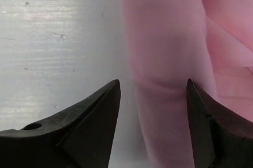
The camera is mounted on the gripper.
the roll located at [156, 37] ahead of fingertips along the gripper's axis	0.024 m
